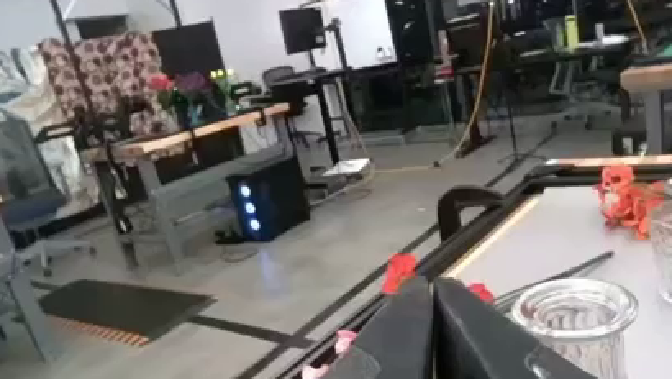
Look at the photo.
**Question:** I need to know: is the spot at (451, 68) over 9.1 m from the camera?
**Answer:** No

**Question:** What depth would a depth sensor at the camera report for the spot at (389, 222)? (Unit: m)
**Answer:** 3.44

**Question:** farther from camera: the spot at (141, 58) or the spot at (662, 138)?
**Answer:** spot at (141, 58)

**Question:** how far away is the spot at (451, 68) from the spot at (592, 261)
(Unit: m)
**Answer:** 4.10

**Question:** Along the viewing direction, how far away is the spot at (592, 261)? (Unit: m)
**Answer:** 0.52

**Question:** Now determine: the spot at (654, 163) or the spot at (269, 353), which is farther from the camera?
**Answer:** spot at (269, 353)

